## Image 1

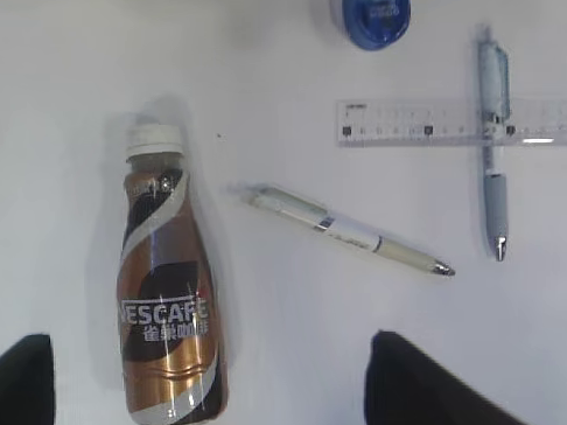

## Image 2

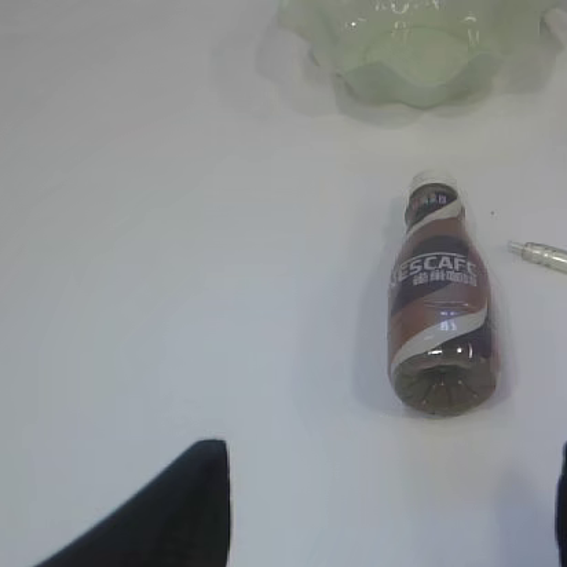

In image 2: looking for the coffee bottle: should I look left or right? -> right
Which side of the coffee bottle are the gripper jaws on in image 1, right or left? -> right
